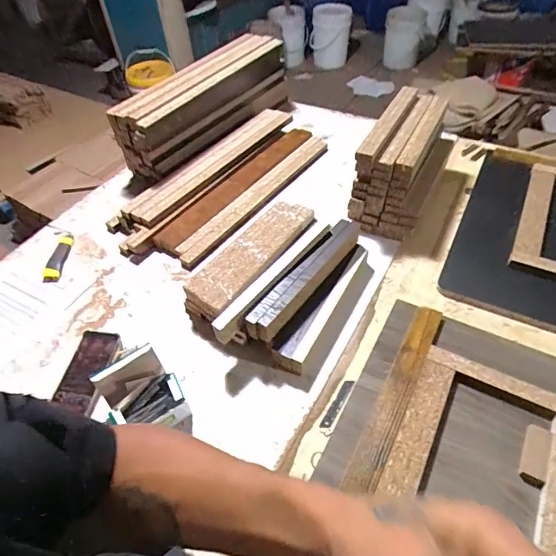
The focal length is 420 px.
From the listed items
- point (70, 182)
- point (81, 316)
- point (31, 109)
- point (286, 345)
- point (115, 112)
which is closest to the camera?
point (286, 345)

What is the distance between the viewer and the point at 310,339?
74.6 cm

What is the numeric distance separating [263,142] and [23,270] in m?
0.654

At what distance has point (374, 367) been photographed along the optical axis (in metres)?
0.734

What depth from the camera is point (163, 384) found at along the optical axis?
27.41 inches

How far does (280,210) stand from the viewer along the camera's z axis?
0.893 m

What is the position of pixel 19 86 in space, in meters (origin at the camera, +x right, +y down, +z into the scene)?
(-1.093, -0.808, 1.761)

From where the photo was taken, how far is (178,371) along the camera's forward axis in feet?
2.485

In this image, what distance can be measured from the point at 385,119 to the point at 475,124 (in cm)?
113.7

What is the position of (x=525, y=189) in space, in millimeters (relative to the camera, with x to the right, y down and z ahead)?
(576, -206, 971)

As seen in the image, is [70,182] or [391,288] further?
[70,182]

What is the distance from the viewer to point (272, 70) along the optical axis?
1170 mm

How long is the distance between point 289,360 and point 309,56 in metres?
2.429

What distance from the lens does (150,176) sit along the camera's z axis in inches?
42.64

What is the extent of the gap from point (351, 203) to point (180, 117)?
456 millimetres

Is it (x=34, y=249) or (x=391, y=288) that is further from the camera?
(x=34, y=249)

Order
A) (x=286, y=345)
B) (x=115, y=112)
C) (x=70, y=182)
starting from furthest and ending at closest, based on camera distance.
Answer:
1. (x=70, y=182)
2. (x=115, y=112)
3. (x=286, y=345)

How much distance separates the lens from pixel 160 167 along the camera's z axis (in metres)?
1.048

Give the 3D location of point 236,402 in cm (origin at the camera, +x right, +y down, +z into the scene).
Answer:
(-7.3, 21.9, 73.3)

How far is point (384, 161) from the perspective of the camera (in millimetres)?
841

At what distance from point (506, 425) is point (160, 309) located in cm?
65.7

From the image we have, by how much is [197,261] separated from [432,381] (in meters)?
0.536

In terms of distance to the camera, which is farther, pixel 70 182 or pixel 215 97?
pixel 70 182
